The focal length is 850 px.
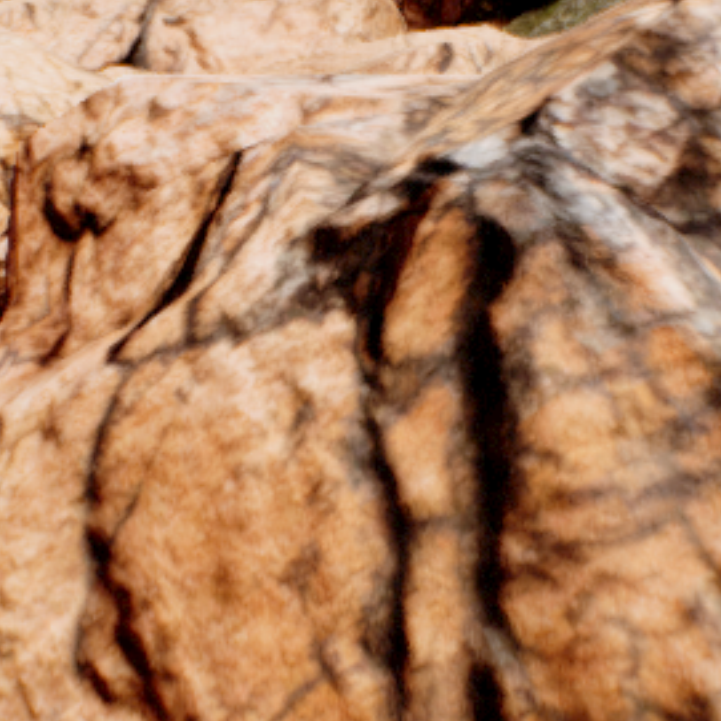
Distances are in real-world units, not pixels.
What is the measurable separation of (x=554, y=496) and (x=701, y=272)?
1669 millimetres

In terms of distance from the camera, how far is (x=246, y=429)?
6.49 meters

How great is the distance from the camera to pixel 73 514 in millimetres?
7168

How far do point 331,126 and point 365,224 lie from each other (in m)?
1.89

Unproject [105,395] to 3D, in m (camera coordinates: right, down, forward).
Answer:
(-2.17, 0.24, 7.37)

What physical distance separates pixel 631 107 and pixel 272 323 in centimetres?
322

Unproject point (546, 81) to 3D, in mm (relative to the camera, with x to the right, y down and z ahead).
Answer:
(1544, -2338, 6776)

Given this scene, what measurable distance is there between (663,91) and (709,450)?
304cm

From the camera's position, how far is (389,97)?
27.8 ft

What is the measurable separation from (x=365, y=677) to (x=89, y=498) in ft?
9.24

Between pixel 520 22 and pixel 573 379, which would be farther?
pixel 520 22

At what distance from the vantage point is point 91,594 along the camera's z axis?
23.0 ft

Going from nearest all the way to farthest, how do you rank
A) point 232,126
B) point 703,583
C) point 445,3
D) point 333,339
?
1. point 703,583
2. point 333,339
3. point 232,126
4. point 445,3

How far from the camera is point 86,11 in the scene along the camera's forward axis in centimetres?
3816

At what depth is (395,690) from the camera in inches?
217

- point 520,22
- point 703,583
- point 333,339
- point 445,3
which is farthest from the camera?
point 445,3

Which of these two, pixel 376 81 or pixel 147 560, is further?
pixel 376 81

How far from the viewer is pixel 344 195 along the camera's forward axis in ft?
23.1

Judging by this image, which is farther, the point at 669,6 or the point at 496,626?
the point at 669,6

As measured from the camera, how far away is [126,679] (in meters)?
6.83

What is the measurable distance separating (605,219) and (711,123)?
161 centimetres

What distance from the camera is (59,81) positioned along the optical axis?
76.9 feet

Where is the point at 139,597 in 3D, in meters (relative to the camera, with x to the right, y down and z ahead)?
(-1.69, 1.76, 6.84)
